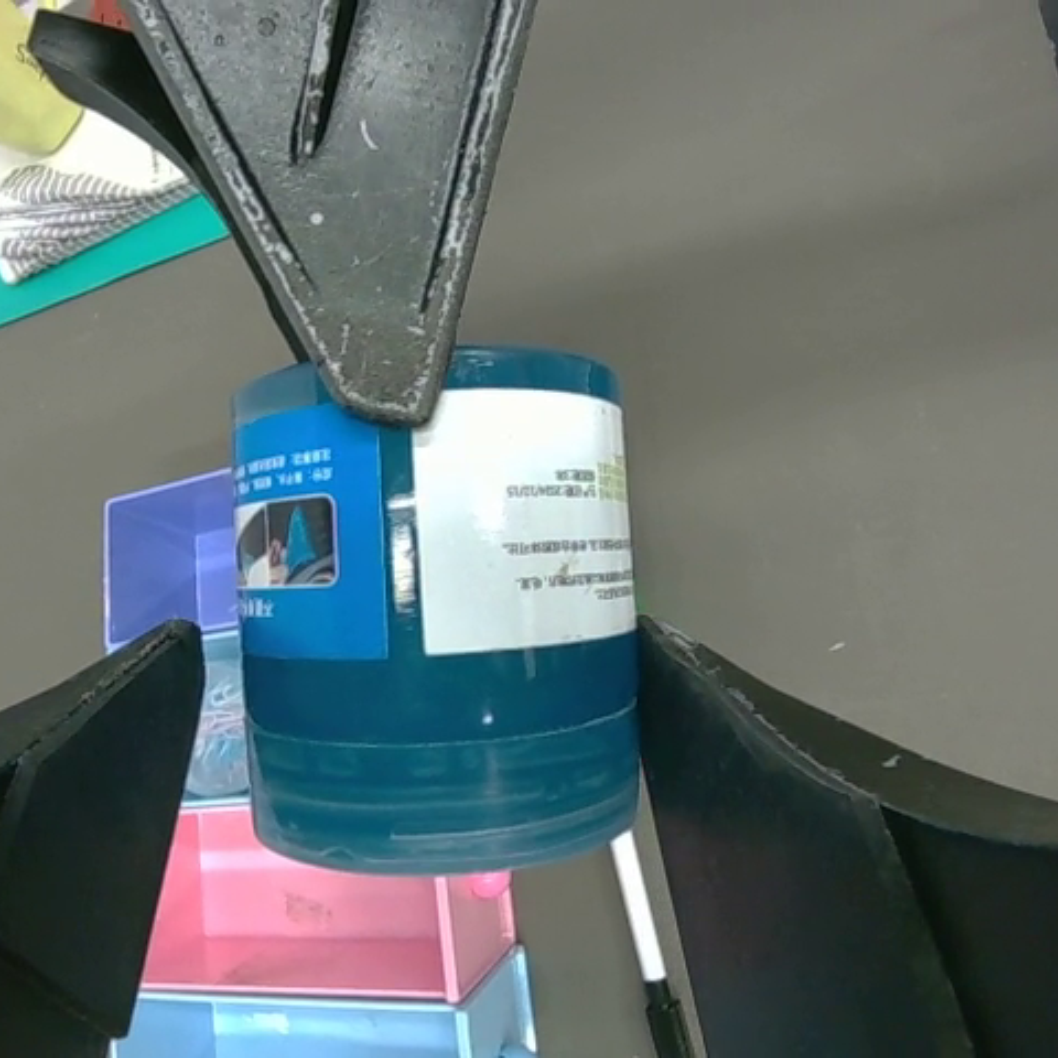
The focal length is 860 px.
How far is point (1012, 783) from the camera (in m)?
0.32
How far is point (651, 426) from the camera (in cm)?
39.4
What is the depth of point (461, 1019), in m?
0.30
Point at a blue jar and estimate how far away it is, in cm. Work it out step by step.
Position in the image: (441, 671)
Endpoints: (425, 429), (454, 873)
Span in pixels = sqrt((454 - 425)^2 + (873 - 429)^2) = 445 px
Real span: about 5.8 cm
Depth = focal length * real span / span in pixels = 860 * 5.8 / 445 = 11.2 cm
